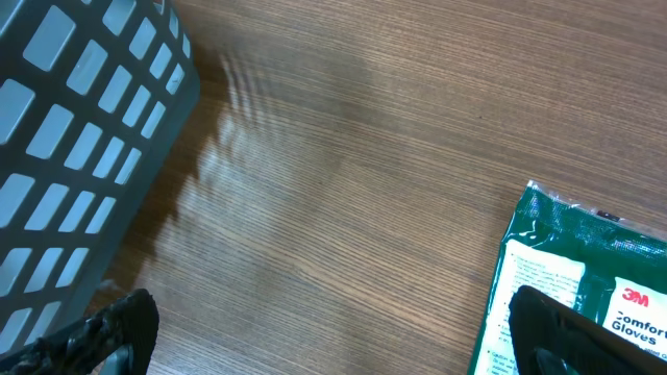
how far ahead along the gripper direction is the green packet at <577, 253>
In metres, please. 0.120 metres
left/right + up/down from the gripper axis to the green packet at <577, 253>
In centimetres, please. 17.0 centimetres to the right and 7.2 centimetres down
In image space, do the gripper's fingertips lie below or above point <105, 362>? above
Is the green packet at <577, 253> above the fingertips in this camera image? yes
